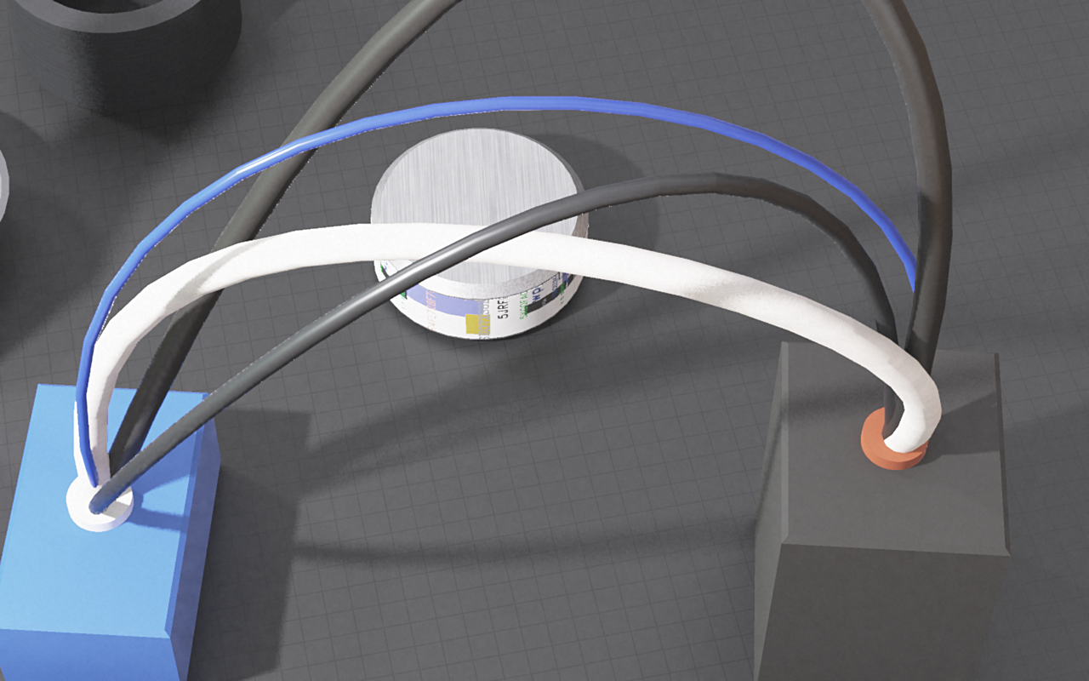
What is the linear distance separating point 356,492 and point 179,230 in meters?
0.146

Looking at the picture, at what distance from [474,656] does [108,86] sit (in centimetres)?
29.9

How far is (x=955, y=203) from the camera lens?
1.029 metres

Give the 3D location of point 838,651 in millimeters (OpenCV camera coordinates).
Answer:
(100, 106, 859)

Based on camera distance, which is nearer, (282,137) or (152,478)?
(152,478)

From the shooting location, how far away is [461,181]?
3.238 feet

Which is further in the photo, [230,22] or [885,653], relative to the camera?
[230,22]

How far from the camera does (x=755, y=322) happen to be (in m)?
0.993

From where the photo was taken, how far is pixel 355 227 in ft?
2.482

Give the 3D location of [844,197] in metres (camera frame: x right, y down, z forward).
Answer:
(0.123, -0.059, 1.030)

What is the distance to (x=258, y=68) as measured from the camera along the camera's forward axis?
106.6 centimetres

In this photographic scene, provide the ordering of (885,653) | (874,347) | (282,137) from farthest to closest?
1. (282,137)
2. (885,653)
3. (874,347)

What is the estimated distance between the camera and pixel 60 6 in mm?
1021

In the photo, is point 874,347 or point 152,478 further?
point 152,478

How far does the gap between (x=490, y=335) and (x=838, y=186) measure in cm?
25.5

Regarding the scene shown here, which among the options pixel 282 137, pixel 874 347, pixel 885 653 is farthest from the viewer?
pixel 282 137

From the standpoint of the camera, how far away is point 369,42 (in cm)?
75.4

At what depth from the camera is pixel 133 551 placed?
2.863ft

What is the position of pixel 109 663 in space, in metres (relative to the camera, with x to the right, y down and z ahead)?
(-0.151, 0.112, 0.873)

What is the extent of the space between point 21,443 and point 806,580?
31.6 cm

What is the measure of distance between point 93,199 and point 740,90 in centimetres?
27.3

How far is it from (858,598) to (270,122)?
1.168 feet

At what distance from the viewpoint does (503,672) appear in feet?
2.958
